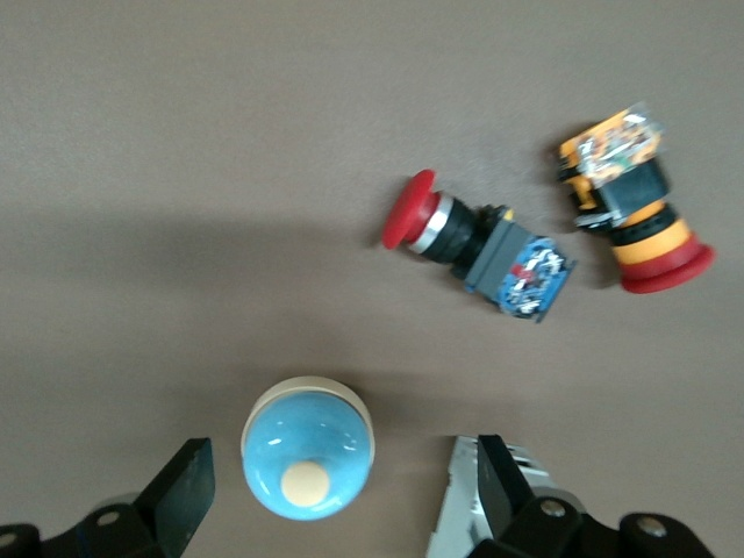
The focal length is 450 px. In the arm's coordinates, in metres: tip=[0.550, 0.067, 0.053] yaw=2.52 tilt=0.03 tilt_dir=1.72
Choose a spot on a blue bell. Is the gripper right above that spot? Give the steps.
Blue bell: at (309, 460)
Spot straight below the gripper: (348, 393)
Offset right in the image ≈ -0.016 m
Offset up in the image ≈ -0.019 m
Image right, in the arm's axes = (cos(yaw), sin(yaw)) = (cos(2.52), sin(2.52)) = (-0.813, 0.582)
Image up, in the arm's axes = (-sin(yaw), cos(yaw)) = (-0.582, -0.813)
Move = offset right × image right + offset up × image up = -0.016 × (-0.813, 0.582) + (-0.019) × (-0.582, -0.813) = (0.024, 0.006) m
Target = tip + move = (0.550, 0.067) + (0.024, 0.006) = (0.574, 0.073) m
Distance to move = √(0.024² + 0.006²) = 0.025 m
Lined up (within 0.02 m)? 0.025 ≥ 0.02, so no
